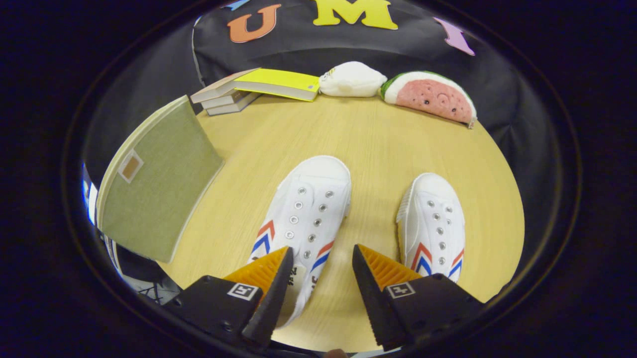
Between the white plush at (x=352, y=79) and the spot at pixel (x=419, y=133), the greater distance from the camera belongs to the white plush at (x=352, y=79).
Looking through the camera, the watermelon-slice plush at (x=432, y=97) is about 0.285 m away.
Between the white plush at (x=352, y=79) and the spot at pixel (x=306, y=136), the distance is 0.246 m.
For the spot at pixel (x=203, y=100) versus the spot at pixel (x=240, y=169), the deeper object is the spot at pixel (x=203, y=100).
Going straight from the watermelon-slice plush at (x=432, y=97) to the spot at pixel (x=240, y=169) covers 0.499 m.
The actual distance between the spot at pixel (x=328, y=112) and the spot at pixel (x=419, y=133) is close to 0.225 m.
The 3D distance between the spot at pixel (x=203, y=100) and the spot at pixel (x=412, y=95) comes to 0.623 m.
